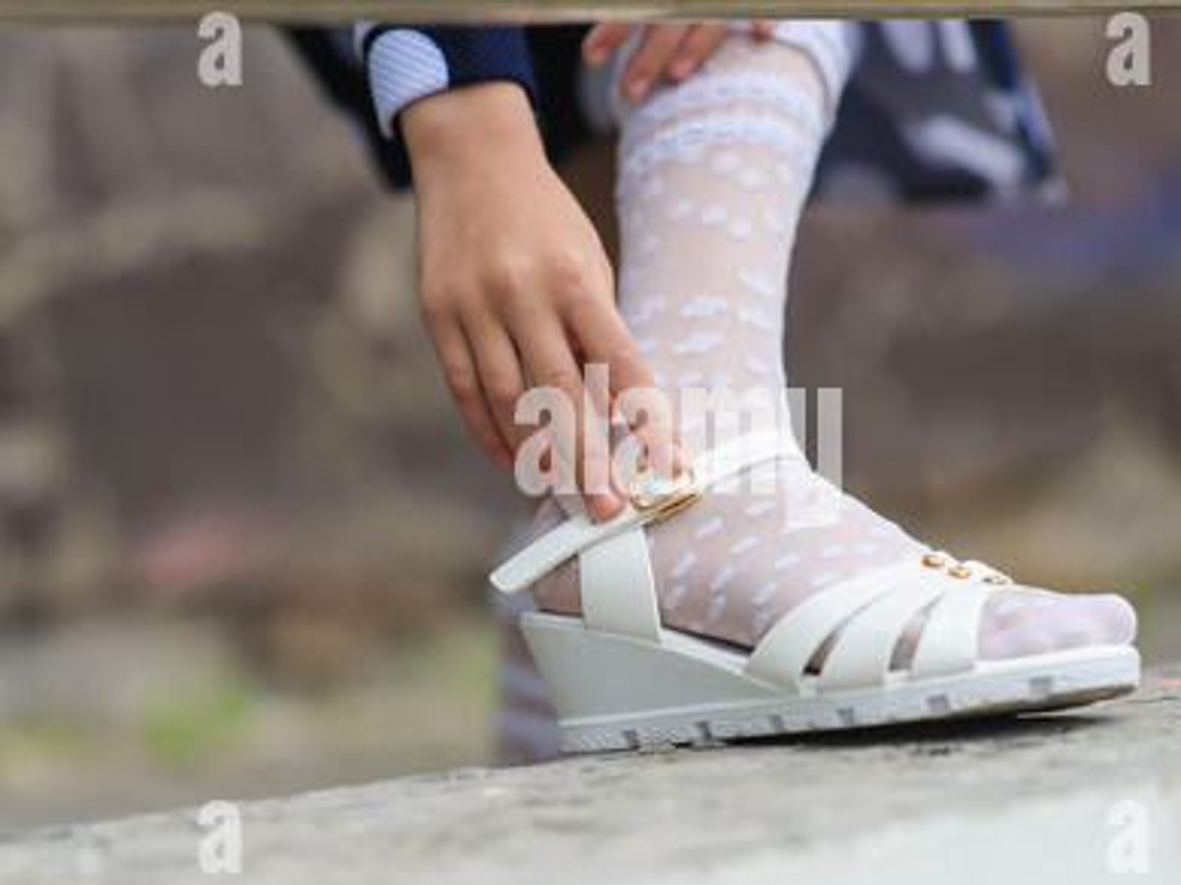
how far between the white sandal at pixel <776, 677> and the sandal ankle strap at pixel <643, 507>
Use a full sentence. In the real scene, the white sandal at pixel <776, 677> and the sandal ankle strap at pixel <643, 507> are separated by 0.083 m, point to point.
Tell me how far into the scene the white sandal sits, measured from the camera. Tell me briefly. The white sandal sits 0.888 m from the camera.
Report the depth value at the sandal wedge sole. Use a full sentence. In camera coordinates, the sandal wedge sole has a depth of 0.899 m.
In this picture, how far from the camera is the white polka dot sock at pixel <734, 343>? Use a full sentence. By my estimate, the white polka dot sock at pixel <734, 343> is 0.965 m from the camera.
